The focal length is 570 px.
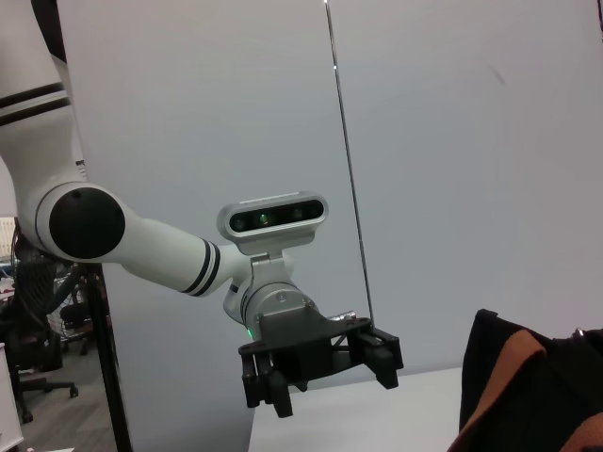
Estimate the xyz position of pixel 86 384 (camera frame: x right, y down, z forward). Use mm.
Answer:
(-1125, 799, 2923)

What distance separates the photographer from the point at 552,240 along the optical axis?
866 mm

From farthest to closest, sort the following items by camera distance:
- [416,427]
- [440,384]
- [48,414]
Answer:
1. [48,414]
2. [440,384]
3. [416,427]

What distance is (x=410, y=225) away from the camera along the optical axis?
0.86 metres

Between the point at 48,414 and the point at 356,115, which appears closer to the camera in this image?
the point at 356,115

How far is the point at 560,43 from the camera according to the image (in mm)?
850

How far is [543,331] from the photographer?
87.3 centimetres

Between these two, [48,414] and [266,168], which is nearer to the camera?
[266,168]

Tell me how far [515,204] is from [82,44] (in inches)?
26.69

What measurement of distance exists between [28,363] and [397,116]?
2631mm

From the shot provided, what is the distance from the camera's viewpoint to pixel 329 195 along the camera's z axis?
0.85 m

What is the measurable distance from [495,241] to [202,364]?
0.48 metres

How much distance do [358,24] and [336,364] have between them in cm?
56.1

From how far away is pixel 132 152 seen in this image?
2.752 feet

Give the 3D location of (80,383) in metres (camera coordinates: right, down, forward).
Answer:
(-1.167, 0.804, 2.956)

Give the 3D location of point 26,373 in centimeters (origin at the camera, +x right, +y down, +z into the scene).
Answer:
(-145.7, 75.8, 298.7)

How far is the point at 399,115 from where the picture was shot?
849mm

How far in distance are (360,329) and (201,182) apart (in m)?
0.45

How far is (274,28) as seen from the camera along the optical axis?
0.84 meters

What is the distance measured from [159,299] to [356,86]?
0.43 m

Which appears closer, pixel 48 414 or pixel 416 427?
pixel 416 427

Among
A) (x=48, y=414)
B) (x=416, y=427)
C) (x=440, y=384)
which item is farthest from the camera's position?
(x=48, y=414)

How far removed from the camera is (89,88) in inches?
32.80
